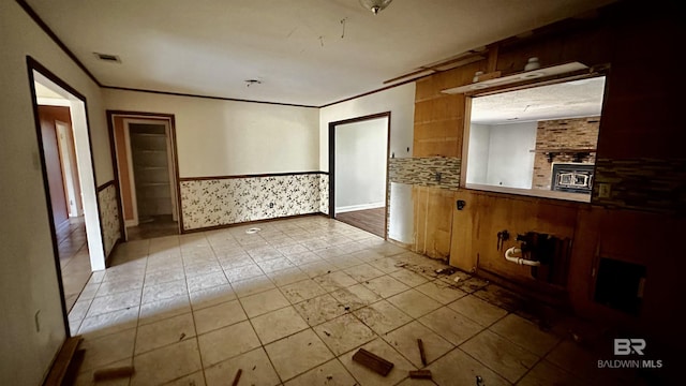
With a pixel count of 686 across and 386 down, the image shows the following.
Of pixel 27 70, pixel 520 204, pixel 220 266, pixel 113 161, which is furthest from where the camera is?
pixel 113 161

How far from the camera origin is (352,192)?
20.9 feet

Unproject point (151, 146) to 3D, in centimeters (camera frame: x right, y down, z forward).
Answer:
(-402, -98, 559)

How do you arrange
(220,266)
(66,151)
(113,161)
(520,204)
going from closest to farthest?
1. (520,204)
2. (220,266)
3. (113,161)
4. (66,151)

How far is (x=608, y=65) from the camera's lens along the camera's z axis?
1927mm

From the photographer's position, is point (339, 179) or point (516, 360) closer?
point (516, 360)

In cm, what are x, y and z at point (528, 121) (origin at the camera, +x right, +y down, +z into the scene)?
(523, -201, 748)

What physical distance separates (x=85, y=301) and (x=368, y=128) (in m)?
5.59

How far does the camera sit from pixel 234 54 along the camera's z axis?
262cm

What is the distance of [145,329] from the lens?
2.07m

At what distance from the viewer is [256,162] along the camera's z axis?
502 centimetres

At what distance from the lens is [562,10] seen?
6.01 ft

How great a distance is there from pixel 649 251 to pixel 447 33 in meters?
2.13

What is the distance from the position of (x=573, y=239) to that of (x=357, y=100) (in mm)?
3450

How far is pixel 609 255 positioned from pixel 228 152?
16.4 feet

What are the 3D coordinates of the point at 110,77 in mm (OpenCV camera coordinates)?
(-2940, -1460, 3369)

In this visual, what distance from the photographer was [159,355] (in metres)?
1.81

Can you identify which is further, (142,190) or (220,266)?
(142,190)

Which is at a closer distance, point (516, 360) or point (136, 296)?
point (516, 360)

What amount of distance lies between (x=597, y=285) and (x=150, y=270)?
14.2 feet

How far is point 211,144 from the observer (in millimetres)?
4559

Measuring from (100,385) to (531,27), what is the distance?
3828 mm

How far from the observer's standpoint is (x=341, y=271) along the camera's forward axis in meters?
3.07
